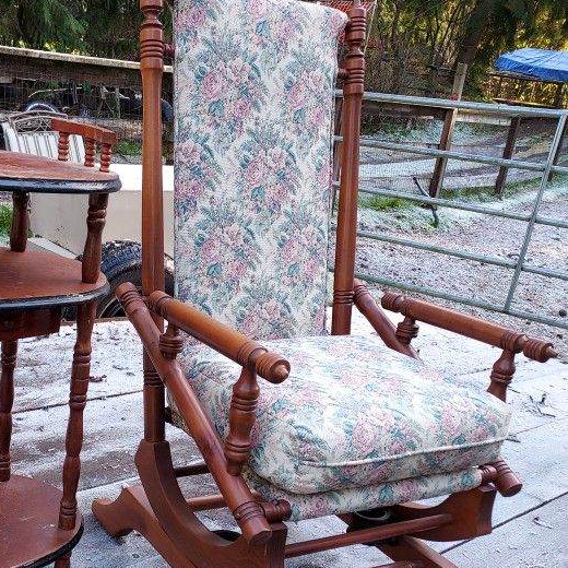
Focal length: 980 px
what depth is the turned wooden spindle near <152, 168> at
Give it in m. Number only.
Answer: 1.56
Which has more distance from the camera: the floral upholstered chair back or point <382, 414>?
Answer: floral upholstered chair back
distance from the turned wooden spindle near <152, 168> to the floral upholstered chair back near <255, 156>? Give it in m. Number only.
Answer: 0.22
